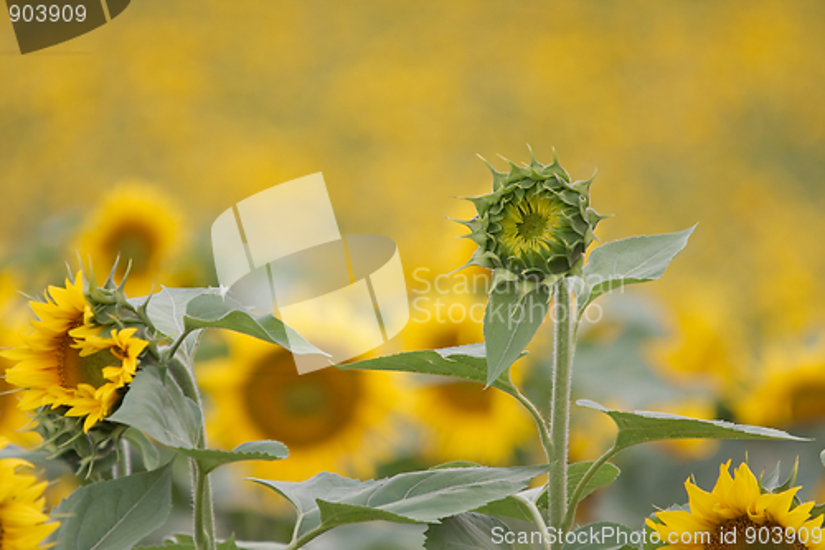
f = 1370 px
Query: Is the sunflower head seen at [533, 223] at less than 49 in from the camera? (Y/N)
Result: Y.
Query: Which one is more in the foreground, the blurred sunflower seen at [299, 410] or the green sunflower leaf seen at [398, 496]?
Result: the green sunflower leaf
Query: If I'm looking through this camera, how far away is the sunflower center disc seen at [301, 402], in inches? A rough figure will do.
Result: It's about 48 in away.
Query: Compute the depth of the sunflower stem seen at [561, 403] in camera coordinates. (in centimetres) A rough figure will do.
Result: I'd estimate 84 cm.
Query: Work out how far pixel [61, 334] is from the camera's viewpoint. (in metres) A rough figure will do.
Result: Roughly 0.81 m from the viewpoint.
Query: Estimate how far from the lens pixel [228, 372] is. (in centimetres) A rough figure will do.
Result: Depth: 120 cm.
